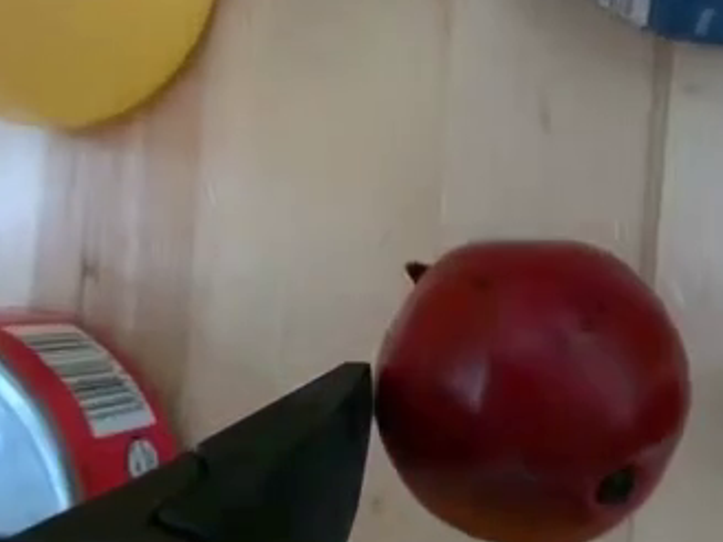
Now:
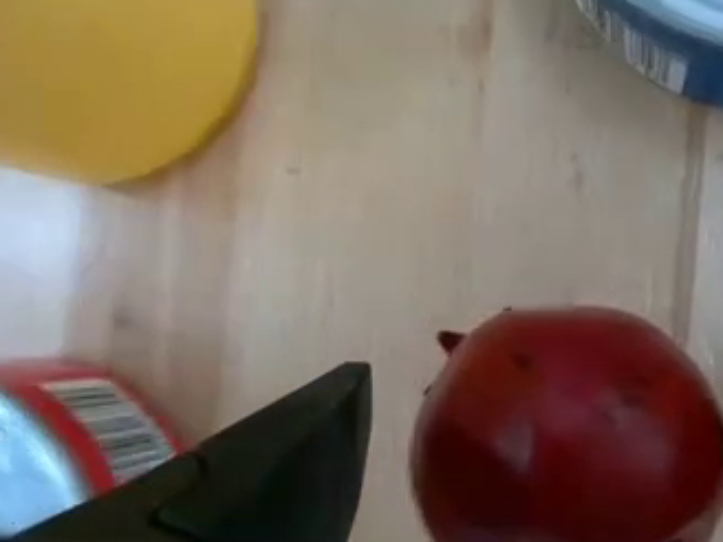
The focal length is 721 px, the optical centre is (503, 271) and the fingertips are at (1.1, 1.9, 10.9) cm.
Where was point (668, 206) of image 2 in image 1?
[635, 139]
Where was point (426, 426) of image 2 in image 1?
[390, 354]
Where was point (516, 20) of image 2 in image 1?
out of view
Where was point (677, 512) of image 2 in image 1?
[633, 438]
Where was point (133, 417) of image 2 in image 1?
[101, 361]
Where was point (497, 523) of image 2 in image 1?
[457, 449]
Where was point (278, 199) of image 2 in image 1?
[243, 142]
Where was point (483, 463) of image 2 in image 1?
[447, 392]
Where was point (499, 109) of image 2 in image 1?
[464, 46]
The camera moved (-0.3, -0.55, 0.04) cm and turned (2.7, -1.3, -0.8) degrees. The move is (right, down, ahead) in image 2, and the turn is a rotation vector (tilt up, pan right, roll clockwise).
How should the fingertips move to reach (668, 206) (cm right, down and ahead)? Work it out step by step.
In image 1: (635, 139)
Lens distortion: small
With the camera's turn undone = (635, 139) rotated by (-2.7, 1.3, 0.8) degrees = (653, 175)
Parallax in y = 175 - 206 = -31 px
Pixels from centre = 175 - 271 = -96 px
Depth = (focal length · move down - pixels from centre · move ahead) / parallax = (721 · (-0.55) - (-96) · 0.04) / (-31) = (-396.55 - (-3.84)) / (-31) = -392.71 / (-31) = 12.7 cm
Right of the camera = (x - centre x) · depth / focal length = (668 - 503) · 12.7 / 721 = 2.9 cm
Down from the camera = (y - centre y) · depth / focal length = (206 - 271) · 12.7 / 721 = -1.1 cm
From the fingertips = (right, down, depth) - fingertips = (2.9, -1.1, 12.7) - (1.1, 1.9, 10.9) = (1.8, -3.0, 1.8) cm
Is that point where the fingertips would close? no
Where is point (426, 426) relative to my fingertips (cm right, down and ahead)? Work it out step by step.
In image 1: (390, 354)
Lens distortion: small
With the camera's turn undone = (390, 354) rotated by (-2.7, 1.3, 0.8) degrees = (405, 387)
Parallax in y = 387 - 426 = -39 px
Pixels from centre = 387 - 271 = 116 px
Depth = (focal length · move down - pixels from centre · move ahead) / parallax = (721 · (-0.55) - 116 · 0.04) / (-39) = (-396.55 - 4.64) / (-39) = -401.19 / (-39) = 10.3 cm
Right of the camera = (x - centre x) · depth / focal length = (426 - 503) · 10.3 / 721 = -1.1 cm
Down from the camera = (y - centre y) · depth / focal length = (426 - 271) · 10.3 / 721 = 2.2 cm
From the fingertips = (right, down, depth) - fingertips = (-1.1, 2.2, 10.3) - (1.1, 1.9, 10.9) = (-2.2, 0.3, -0.6) cm
Is that point where the fingertips would close? maybe
